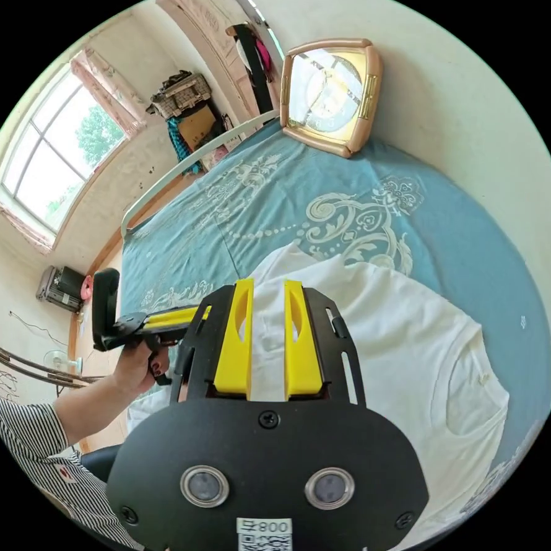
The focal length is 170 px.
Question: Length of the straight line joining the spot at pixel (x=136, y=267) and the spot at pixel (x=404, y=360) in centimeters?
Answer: They're about 72.7 centimetres apart.

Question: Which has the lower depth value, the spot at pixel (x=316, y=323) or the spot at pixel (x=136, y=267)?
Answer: the spot at pixel (x=316, y=323)

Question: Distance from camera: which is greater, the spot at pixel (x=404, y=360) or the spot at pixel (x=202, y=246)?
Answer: I'd go with the spot at pixel (x=202, y=246).

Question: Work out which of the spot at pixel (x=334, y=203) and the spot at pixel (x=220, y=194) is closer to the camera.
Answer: Pretty sure it's the spot at pixel (x=334, y=203).

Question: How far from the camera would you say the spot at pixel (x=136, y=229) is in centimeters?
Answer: The depth is 59.6 centimetres.

